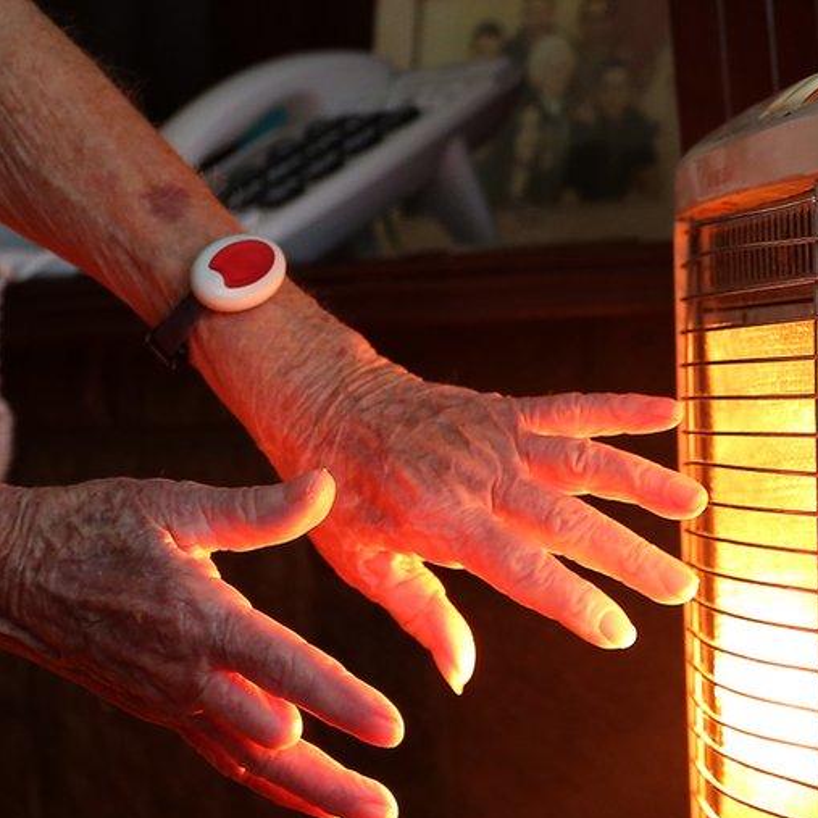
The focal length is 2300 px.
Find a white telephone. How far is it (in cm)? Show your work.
Position in the image: (344, 146)
Endpoints: (179, 152), (489, 133)
Size in pixels = sqrt((489 - 179)^2 + (152 - 133)^2) = 311 px
Actual size ≈ 17.5 cm
Depth = focal length * actual size / size in pixels = 2300 * 17.5 / 311 = 129.4 cm
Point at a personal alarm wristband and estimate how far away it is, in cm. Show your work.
Position in the image: (220, 289)
Endpoints: (152, 350), (273, 242)
Size in pixels = sqrt((273 - 152)^2 + (350 - 242)^2) = 162 px
Actual size ≈ 6.7 cm
Depth = focal length * actual size / size in pixels = 2300 * 6.7 / 162 = 95.1 cm
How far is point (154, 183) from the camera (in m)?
0.983
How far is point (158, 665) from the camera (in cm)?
82.3
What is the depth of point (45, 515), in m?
0.848
